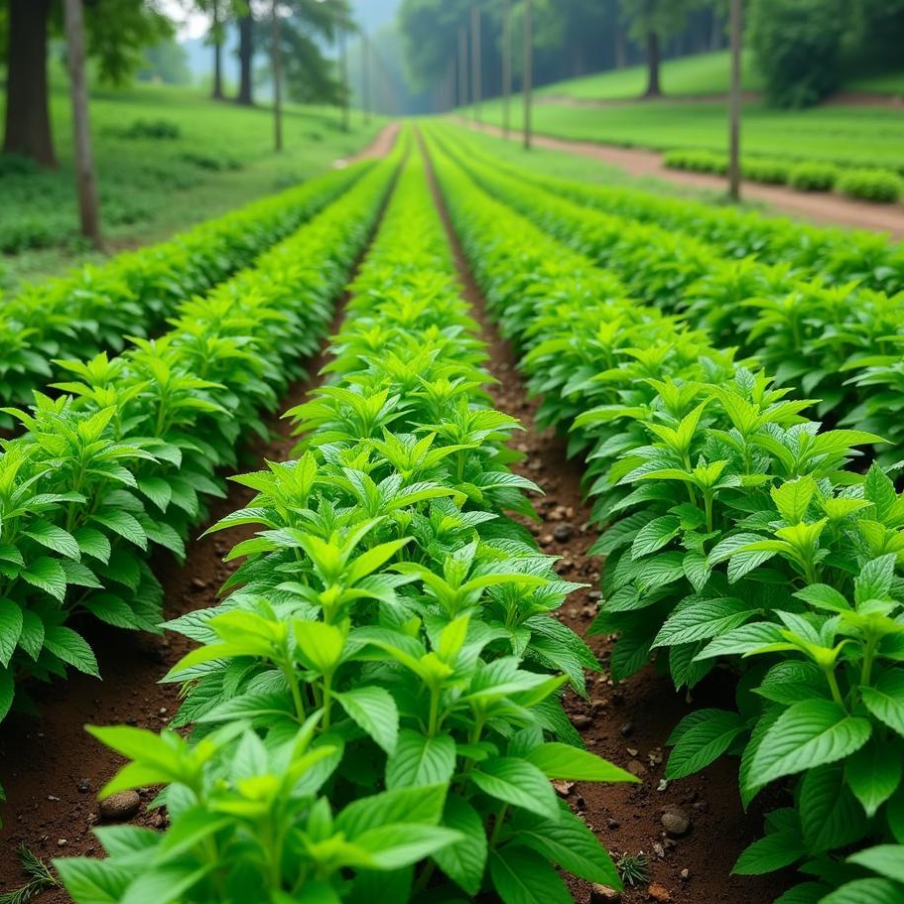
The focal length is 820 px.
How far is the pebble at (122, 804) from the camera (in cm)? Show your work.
Endpoints: (97, 806), (141, 806)
True span ≈ 16.3 cm
Span in the image = 141 - 97 = 44 px
Distance = focal length · true span / span in the image = 820 · 16.3 / 44 = 303.8 cm
